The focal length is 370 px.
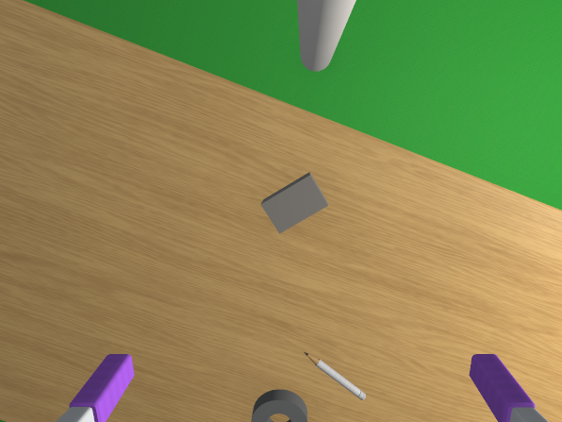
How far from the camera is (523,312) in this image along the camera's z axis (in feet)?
1.420

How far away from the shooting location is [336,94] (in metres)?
1.062

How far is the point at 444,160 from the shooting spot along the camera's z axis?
108.6 centimetres

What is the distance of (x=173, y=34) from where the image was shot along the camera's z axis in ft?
3.456

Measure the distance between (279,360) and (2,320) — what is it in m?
0.351

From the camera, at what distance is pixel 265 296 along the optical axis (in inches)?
17.66

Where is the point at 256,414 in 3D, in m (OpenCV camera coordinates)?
(-0.031, 0.257, 0.466)

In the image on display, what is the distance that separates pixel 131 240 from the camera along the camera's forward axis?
44.2cm

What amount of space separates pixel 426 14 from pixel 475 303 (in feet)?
2.895

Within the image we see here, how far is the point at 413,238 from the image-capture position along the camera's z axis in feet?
1.378

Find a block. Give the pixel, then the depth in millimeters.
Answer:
(294,203), 392 millimeters

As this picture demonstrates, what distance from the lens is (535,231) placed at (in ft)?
1.343

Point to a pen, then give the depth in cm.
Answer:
[338,377], 45.9 cm

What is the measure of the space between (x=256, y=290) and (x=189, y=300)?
3.34 inches

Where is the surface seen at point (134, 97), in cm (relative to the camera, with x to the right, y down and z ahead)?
(-15.8, -12.2, 40.3)
